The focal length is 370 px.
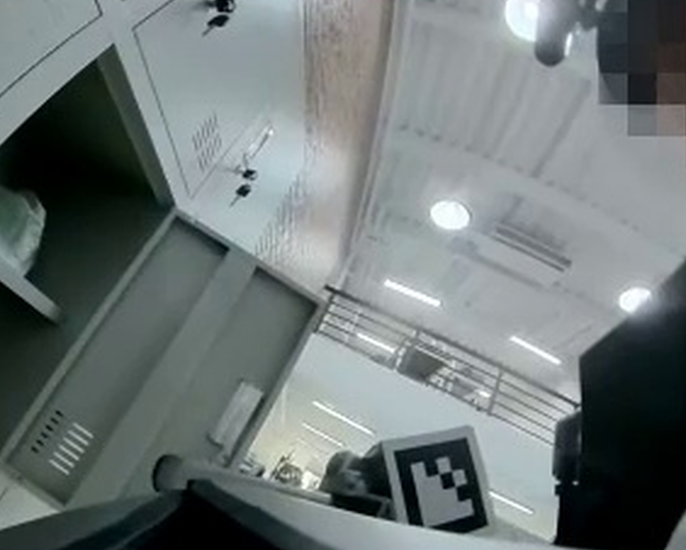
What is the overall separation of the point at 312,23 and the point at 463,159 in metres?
3.536

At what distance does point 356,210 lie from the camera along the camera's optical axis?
5.572 metres

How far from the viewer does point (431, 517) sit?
18.3 centimetres

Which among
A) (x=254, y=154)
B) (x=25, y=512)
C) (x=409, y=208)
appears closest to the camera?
(x=25, y=512)

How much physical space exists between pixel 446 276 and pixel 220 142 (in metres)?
5.977

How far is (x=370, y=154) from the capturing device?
196.65 inches

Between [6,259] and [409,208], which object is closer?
[6,259]

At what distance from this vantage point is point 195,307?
1.455ft

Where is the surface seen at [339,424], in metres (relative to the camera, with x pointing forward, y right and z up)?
(5.123, 0.037, -2.097)

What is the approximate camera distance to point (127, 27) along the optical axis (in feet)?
0.916

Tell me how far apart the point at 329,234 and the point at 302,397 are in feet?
7.897

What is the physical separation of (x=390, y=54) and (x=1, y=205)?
4.479 meters

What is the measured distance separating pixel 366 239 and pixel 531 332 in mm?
3074

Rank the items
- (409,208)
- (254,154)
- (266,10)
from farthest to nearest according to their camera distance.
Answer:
(409,208), (254,154), (266,10)

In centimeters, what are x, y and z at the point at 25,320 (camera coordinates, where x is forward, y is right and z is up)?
(35.7, -40.9, -5.5)

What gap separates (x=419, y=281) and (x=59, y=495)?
20.655ft

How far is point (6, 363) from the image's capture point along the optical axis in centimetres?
32.4

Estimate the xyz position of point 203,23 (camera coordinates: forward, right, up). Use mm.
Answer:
(388, -144, 315)

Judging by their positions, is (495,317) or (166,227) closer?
(166,227)

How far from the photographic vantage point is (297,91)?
77.4 centimetres

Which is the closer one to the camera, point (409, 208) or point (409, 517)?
point (409, 517)

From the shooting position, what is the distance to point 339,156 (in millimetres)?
3293

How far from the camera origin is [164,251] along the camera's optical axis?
458 millimetres
